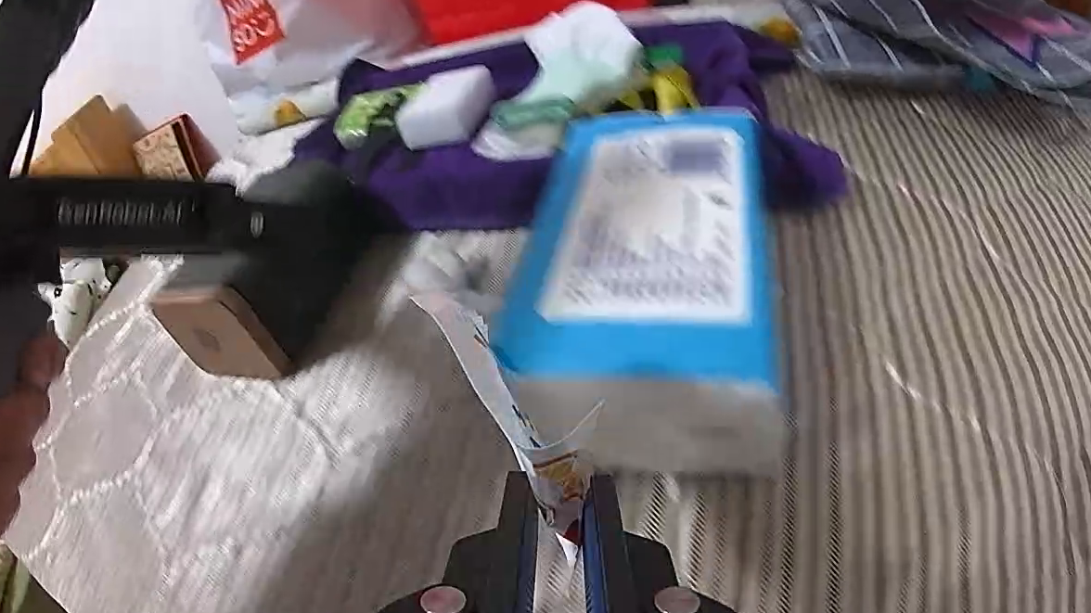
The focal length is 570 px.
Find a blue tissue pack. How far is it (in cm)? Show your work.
Pixel: (643, 298)
Edge pixels: (502, 308), (774, 289)
Size in pixels = √((774 − 502)² + (308 − 289)²) = 273 px
True size ≈ 8.7 cm
Distance from the camera = focal length × true size / size in pixels = 570 × 8.7 / 273 = 18.2 cm
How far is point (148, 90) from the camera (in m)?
0.738
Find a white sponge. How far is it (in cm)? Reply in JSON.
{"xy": [447, 109], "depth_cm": 37.3}
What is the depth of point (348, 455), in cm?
23.9
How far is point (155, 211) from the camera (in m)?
0.116
